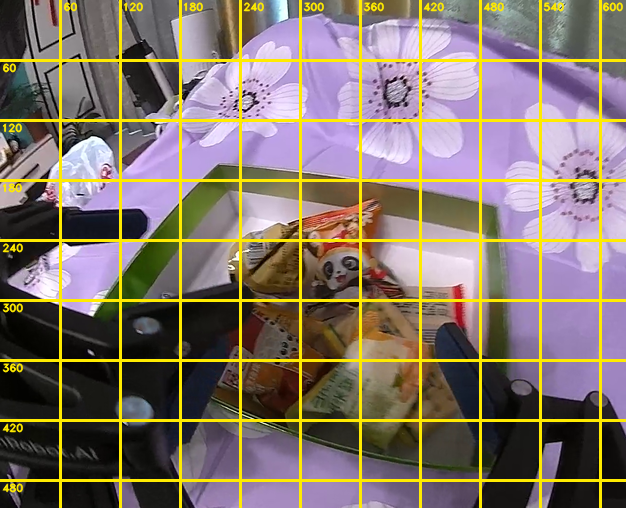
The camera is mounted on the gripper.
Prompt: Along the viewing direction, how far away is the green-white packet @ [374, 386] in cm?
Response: approximately 14.1 centimetres

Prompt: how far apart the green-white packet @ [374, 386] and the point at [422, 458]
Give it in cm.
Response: approximately 7.6 centimetres

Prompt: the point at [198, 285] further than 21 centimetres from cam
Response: yep

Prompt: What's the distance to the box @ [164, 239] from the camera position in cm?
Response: approximately 24.0 centimetres

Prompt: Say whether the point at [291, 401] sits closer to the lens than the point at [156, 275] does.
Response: yep

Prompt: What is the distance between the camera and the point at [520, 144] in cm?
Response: approximately 30.0 centimetres

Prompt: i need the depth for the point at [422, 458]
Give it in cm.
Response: approximately 15.1 centimetres

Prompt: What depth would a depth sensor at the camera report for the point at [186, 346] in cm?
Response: approximately 7.4 centimetres

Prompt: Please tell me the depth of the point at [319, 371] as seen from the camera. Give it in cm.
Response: approximately 18.3 centimetres

